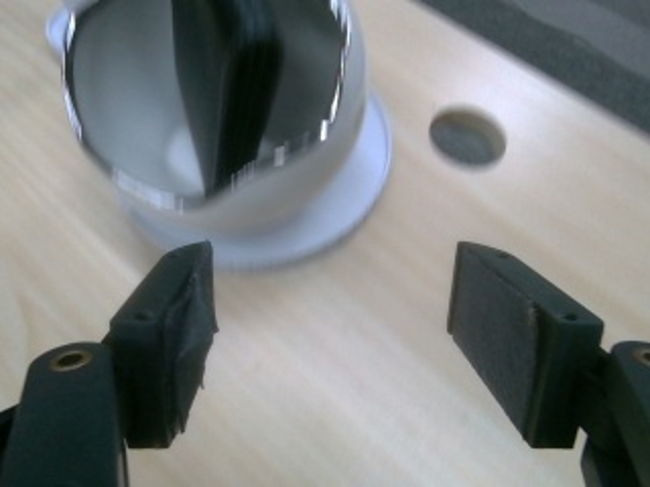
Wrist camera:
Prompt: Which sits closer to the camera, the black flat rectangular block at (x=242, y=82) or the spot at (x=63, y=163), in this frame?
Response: the black flat rectangular block at (x=242, y=82)

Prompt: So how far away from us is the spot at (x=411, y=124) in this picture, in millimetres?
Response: 277 mm

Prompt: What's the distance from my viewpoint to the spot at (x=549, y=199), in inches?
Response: 10.2 in

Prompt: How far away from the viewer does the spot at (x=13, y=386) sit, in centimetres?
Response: 19.3 cm

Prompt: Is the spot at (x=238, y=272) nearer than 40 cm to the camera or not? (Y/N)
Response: Y

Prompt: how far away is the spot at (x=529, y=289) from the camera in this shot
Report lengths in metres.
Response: 0.081 m

